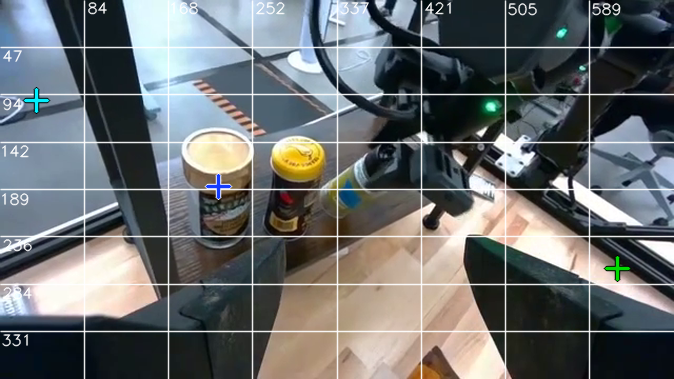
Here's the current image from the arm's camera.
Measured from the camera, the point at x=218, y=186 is 29 centimetres away.
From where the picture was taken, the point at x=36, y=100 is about 168 centimetres away.
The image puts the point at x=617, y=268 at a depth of 63 centimetres.
